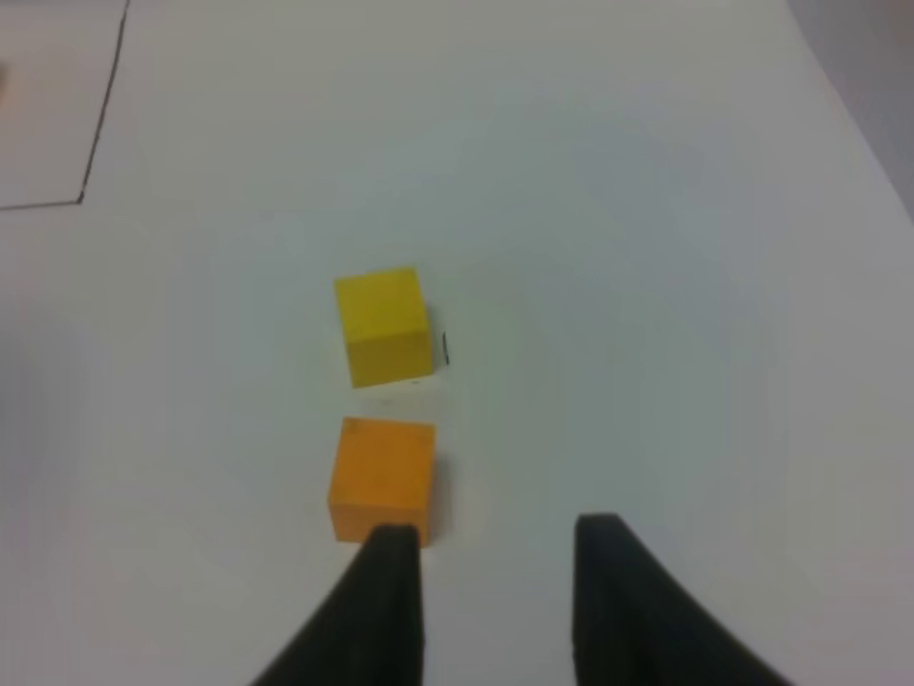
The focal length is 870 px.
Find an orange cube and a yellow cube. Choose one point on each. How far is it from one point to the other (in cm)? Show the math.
Orange cube: at (382, 479), depth ~ 36.2 cm
Yellow cube: at (382, 326), depth ~ 40.8 cm
Difference across the image ~ 6.5 cm
Depth difference = 40.8 - 36.2 = 4.6 cm
Total distance = sqrt(difference across the image**2 + depth difference**2) = sqrt(6.5**2 + 4.6**2) = 8.0 cm
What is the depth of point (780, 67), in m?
0.611
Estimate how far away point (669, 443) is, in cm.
41.6
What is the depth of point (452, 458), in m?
0.409
